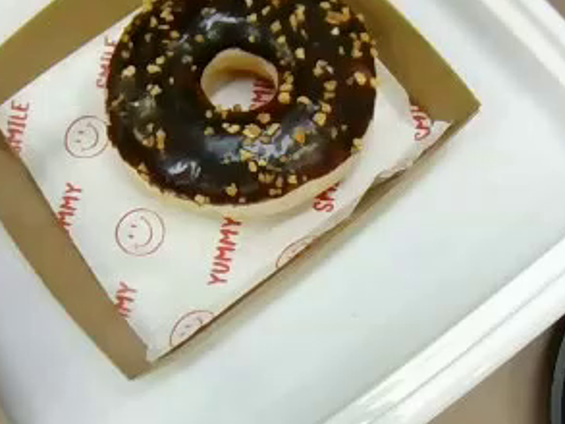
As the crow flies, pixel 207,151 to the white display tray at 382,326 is 8.2 centimetres.
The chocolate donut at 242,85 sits 24.2 centimetres from the camera.
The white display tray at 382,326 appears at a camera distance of 23.2 centimetres.
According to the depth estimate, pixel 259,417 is 22.6 centimetres from the camera.
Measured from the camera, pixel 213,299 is 23.6 centimetres away.
